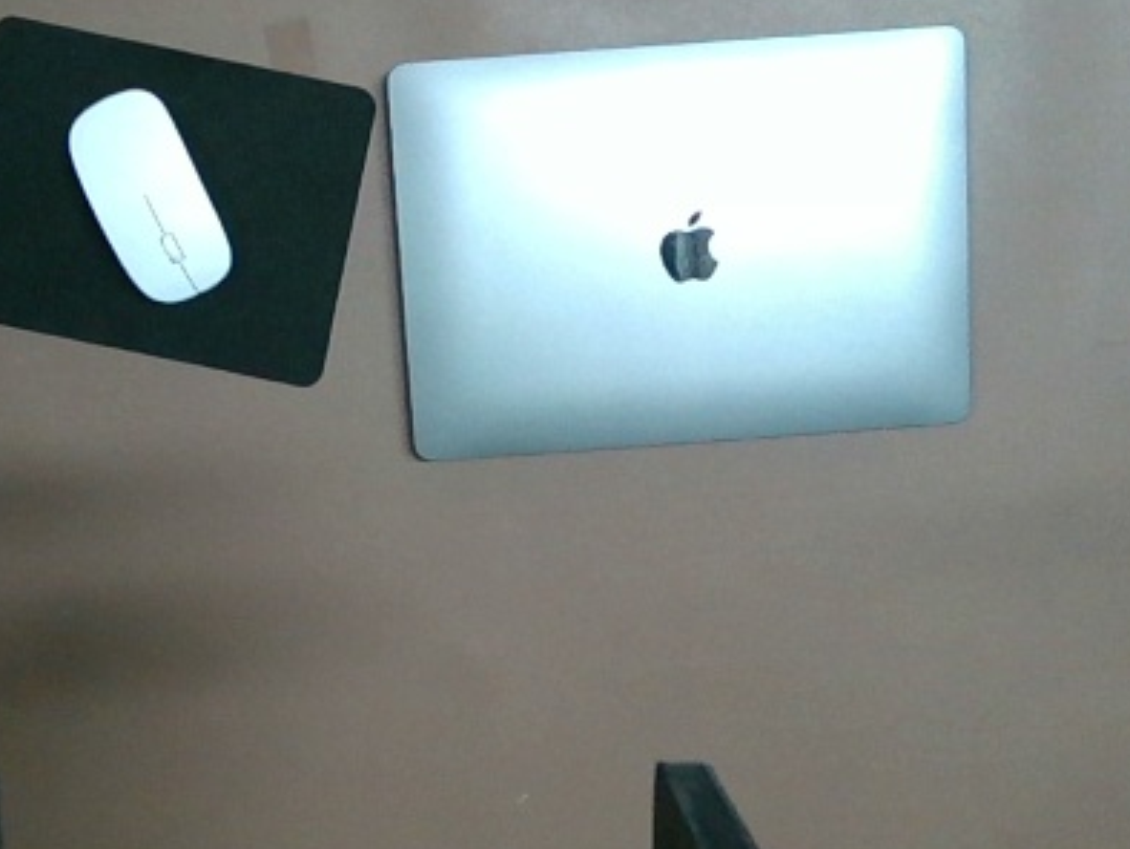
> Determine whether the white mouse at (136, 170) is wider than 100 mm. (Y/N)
N
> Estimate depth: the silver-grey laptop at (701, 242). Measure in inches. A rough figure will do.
23 in
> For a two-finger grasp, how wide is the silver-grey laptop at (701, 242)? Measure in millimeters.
207 mm
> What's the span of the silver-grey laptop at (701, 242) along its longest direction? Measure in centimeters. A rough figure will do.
30 cm
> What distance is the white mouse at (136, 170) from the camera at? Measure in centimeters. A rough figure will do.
57 cm
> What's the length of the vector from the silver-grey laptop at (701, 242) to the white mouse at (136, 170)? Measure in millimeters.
297 mm
